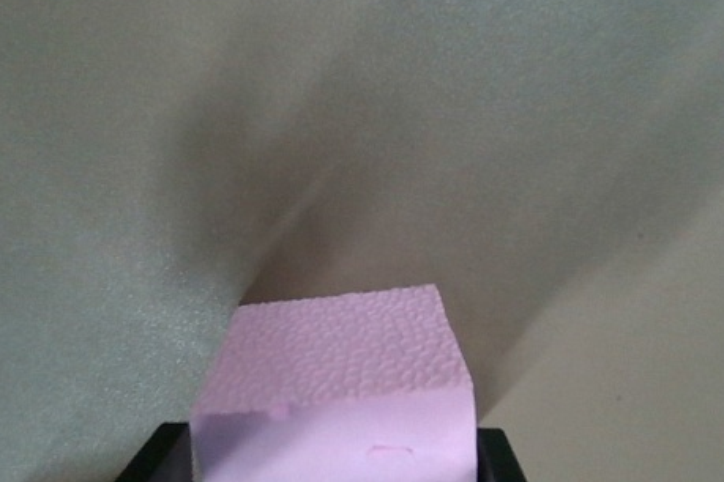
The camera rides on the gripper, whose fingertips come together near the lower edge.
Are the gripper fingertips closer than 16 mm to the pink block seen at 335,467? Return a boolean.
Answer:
false
